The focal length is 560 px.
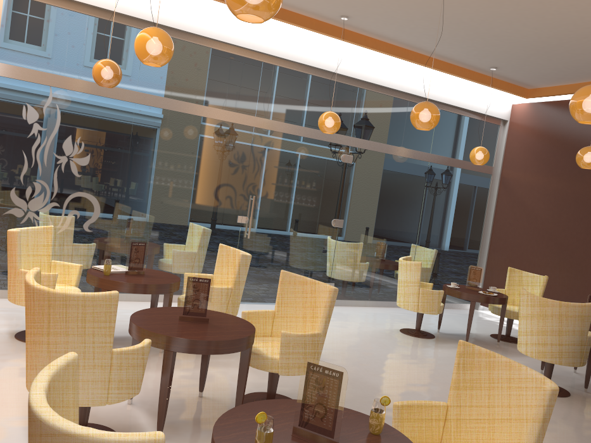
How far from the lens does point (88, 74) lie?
6676mm

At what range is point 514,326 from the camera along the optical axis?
918 cm

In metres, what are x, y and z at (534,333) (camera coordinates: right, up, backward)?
(2.43, -1.14, -5.68)

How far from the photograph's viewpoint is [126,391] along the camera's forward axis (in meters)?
3.24

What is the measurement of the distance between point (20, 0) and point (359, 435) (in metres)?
6.08

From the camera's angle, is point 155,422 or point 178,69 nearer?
point 155,422

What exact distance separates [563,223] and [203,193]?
18.8 ft

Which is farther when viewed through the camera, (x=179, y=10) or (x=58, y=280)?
(x=179, y=10)

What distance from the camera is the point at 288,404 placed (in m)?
2.67

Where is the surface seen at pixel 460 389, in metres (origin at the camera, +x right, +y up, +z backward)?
(0.88, -0.89, -2.98)

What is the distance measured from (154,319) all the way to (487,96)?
788 cm

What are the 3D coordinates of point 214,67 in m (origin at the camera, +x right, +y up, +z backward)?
(-1.07, 2.03, -7.42)

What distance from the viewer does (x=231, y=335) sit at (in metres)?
3.76

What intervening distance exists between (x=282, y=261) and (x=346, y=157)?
1.88 metres

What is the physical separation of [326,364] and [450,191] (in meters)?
7.96

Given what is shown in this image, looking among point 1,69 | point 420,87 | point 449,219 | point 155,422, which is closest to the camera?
point 155,422

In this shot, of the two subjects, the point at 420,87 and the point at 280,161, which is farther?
the point at 420,87

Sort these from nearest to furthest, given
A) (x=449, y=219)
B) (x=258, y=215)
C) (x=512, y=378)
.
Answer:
(x=512, y=378) → (x=258, y=215) → (x=449, y=219)

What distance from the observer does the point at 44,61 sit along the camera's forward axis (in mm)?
6427

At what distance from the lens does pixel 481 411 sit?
2921 millimetres

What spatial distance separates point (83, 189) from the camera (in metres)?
6.79

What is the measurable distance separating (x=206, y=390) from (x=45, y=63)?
4263 millimetres

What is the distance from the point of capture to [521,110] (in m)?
9.93
